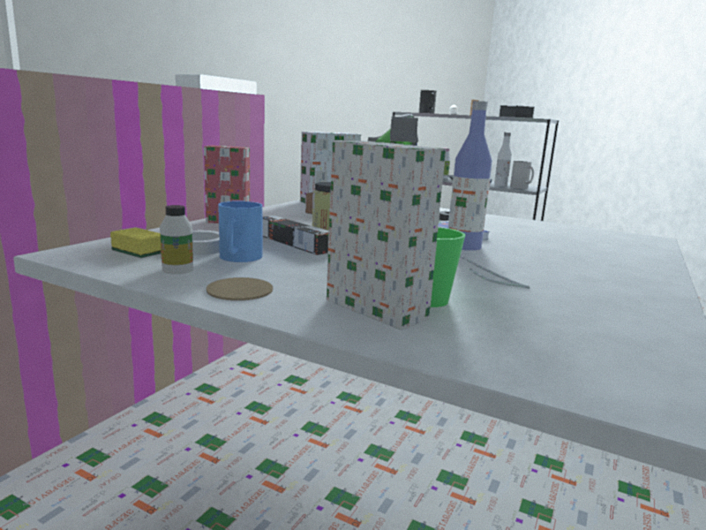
> What's the distance to the box near column 384, row 229 from the camera position in centimetres? Round it.
About 65 centimeters.
> Roughly how far is the box near column 384, row 229 from the coaster near column 239, row 289 in the actual scene in centimetres? Round it.
About 25 centimeters.
> Report the depth value at the coaster near column 239, row 289. Report lengths in centimetres. Round it.
About 76 centimeters.
> Please estimate how far the spot at column 229, row 432 lies from the bottle near column 471, row 182. Report lengths in centimetres. Round it.
About 95 centimeters.
